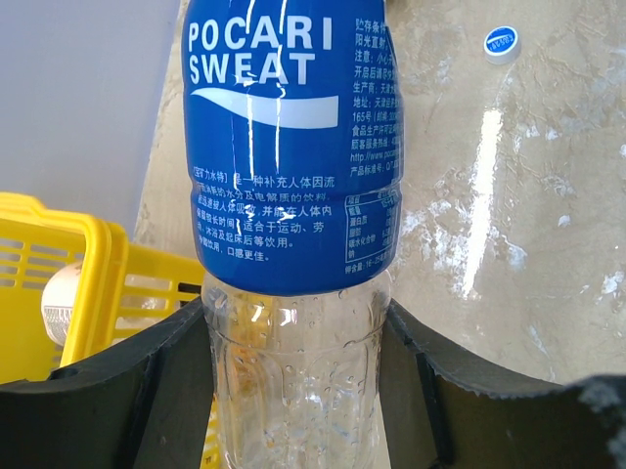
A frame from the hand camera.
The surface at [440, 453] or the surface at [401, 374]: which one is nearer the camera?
surface at [440, 453]
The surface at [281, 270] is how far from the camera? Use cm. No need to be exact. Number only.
9
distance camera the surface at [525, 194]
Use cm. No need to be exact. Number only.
33
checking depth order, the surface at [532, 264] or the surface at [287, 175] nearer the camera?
surface at [287, 175]
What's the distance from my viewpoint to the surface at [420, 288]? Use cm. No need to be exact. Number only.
37
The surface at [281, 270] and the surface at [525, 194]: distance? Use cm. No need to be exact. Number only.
31
